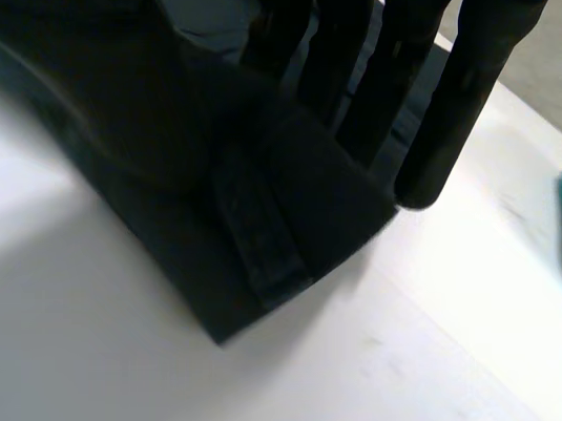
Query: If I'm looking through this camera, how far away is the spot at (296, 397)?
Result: 122 mm
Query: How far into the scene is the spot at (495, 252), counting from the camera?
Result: 238 mm
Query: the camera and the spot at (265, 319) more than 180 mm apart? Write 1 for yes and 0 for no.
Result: 0
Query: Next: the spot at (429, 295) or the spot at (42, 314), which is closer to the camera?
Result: the spot at (42, 314)
